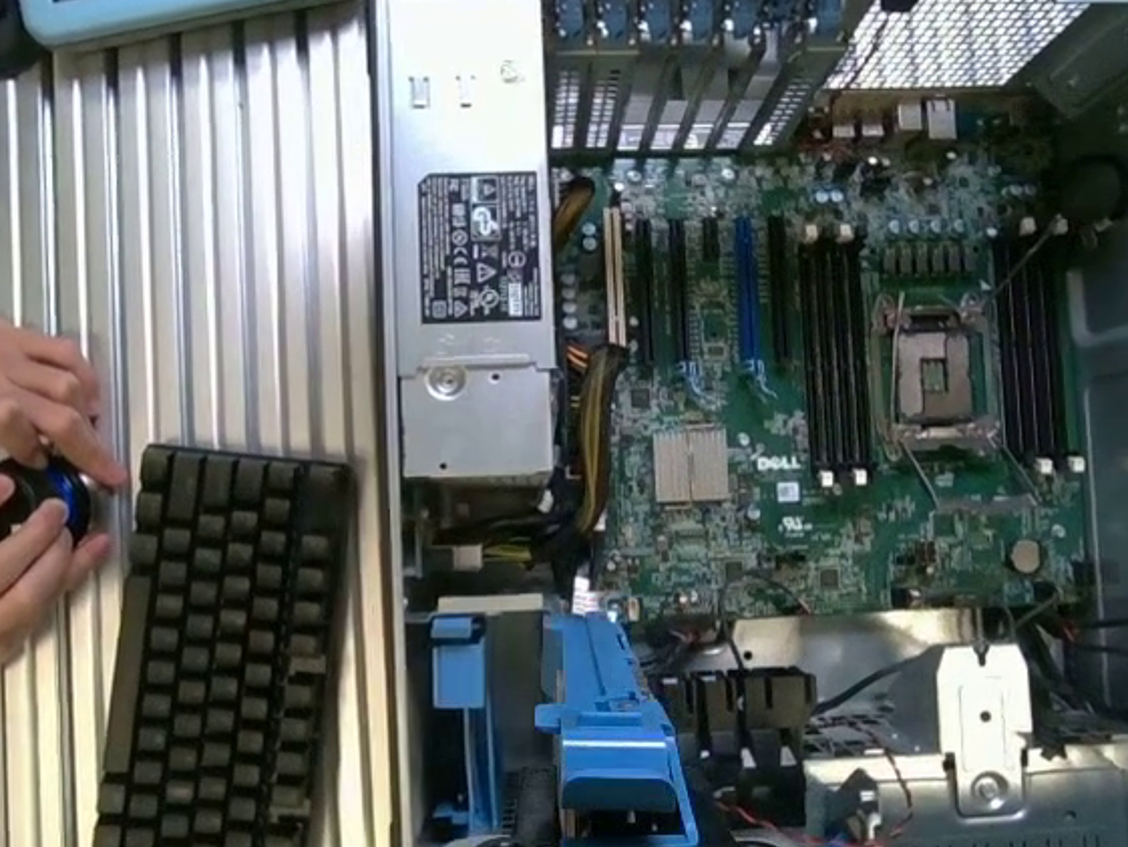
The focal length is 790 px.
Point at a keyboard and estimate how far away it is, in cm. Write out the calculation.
Pixel: (226, 632)
Edges: (112, 698), (321, 724)
Size in pixels = √((321 − 112)² + (724 − 698)²) = 211 px
Actual size ≈ 12.3 cm
Distance = focal length × actual size ÷ size in pixels = 790 × 12.3 ÷ 211 = 46.1 cm
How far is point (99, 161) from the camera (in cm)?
50.3
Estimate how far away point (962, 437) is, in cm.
48.1
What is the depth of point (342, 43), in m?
0.507
